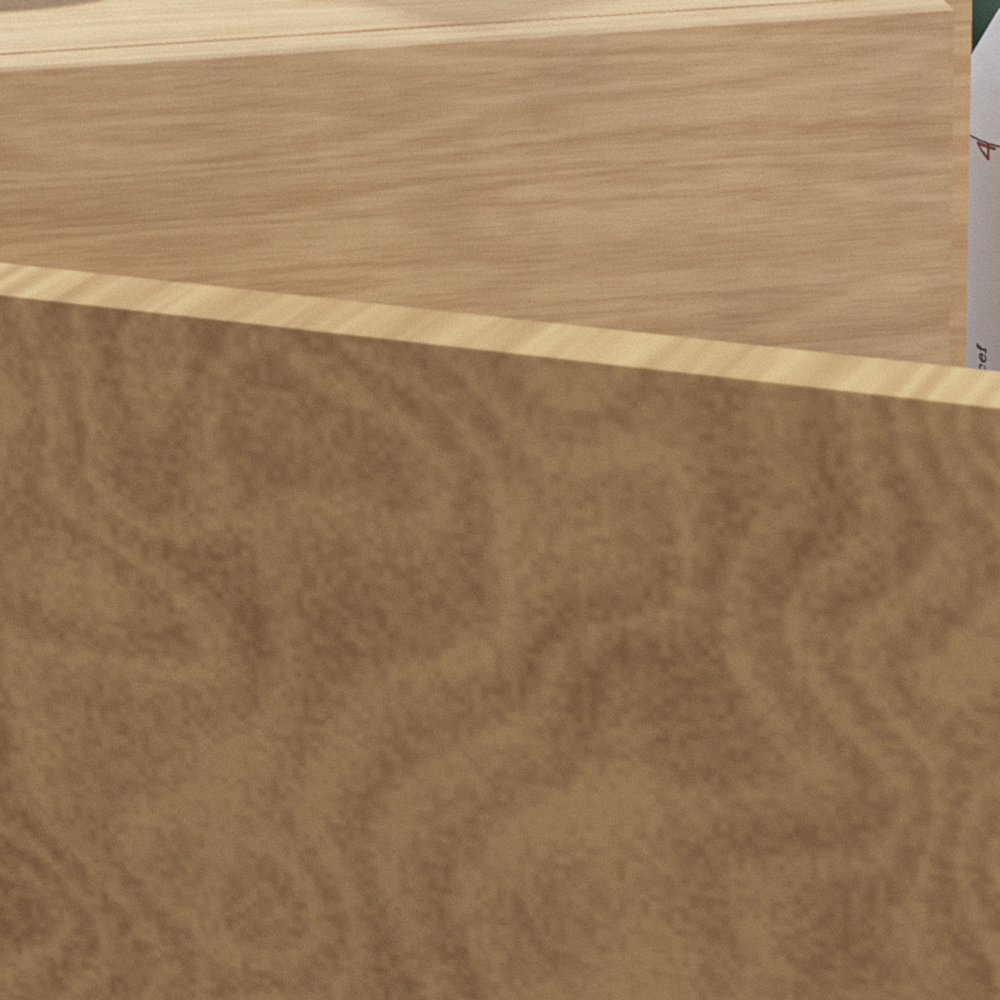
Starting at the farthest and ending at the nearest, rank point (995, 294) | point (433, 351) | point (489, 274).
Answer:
point (995, 294), point (489, 274), point (433, 351)

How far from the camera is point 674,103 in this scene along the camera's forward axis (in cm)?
84.5

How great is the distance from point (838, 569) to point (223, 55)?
24.1 centimetres

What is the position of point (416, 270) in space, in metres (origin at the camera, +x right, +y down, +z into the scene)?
(-0.021, -0.058, 0.852)

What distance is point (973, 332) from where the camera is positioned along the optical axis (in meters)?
1.11

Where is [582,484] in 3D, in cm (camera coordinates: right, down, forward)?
(1.7, -0.3, 68.7)

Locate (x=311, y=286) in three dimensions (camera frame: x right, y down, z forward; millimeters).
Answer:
(-47, -54, 850)

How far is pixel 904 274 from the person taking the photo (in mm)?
869

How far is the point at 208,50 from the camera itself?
2.722ft

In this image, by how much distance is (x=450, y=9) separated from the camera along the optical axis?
86.1 cm

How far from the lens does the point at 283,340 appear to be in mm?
704

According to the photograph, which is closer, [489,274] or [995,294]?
[489,274]

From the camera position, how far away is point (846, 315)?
87.1cm

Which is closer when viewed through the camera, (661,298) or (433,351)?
(433,351)

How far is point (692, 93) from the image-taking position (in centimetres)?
84.5

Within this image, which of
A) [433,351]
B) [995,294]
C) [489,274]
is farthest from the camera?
[995,294]

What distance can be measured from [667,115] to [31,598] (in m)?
0.21

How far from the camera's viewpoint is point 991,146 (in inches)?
42.58

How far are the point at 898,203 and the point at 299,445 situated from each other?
21.8 centimetres

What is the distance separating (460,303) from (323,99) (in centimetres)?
6.4

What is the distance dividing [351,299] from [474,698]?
0.553ft

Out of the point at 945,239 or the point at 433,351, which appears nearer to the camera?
the point at 433,351

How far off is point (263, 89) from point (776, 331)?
5.80 inches
